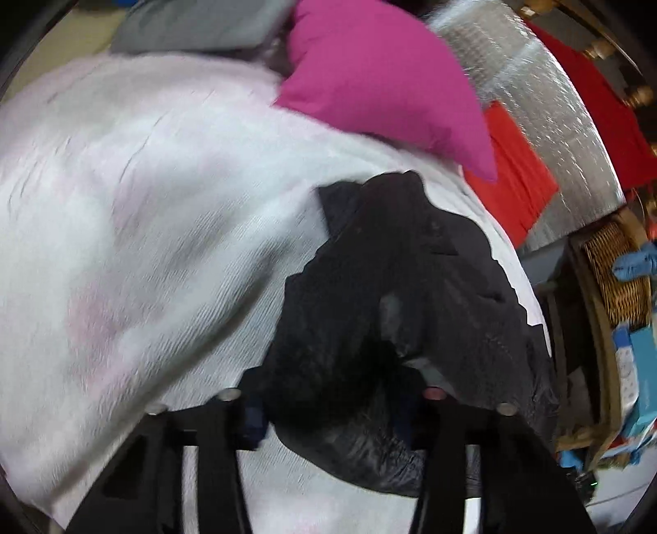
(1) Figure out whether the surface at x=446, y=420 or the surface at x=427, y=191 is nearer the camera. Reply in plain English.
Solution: The surface at x=427, y=191 and the surface at x=446, y=420 differ in depth, and the closer of them is the surface at x=446, y=420.
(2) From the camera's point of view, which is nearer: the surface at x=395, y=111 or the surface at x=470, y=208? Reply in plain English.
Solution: Comparing the surface at x=395, y=111 and the surface at x=470, y=208, the smaller distance from the camera belongs to the surface at x=395, y=111.
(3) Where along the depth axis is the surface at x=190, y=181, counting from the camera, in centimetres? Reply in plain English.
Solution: By my estimate, the surface at x=190, y=181 is 14.8 centimetres from the camera.
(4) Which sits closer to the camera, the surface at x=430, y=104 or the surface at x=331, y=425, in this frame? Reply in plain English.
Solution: Between the surface at x=430, y=104 and the surface at x=331, y=425, the one closer to the camera is the surface at x=331, y=425.
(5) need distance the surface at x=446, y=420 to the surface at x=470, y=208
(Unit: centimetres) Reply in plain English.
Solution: Measured point to point, the surface at x=446, y=420 and the surface at x=470, y=208 are 49.3 centimetres apart.
